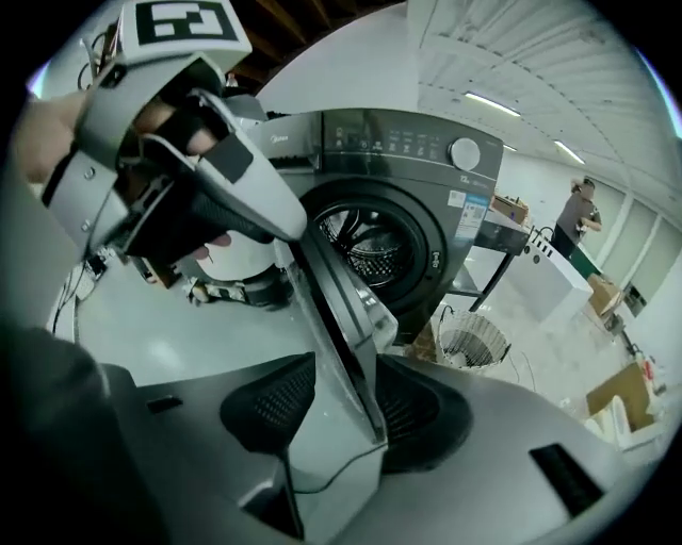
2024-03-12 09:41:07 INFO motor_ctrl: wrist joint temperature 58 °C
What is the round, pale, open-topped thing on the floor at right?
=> A basket
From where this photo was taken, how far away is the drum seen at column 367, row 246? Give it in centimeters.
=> 96.9 centimeters.
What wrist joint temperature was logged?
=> 58 °C
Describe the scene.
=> A gripper is at the open door of a dark front-loading washing machine in a bright, white-walled room. A pale basket stands on the floor nearby, and a person stands in the background at right among boxes and other items.
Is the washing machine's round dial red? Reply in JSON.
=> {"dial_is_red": false, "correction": "The round dial is silver-white."}
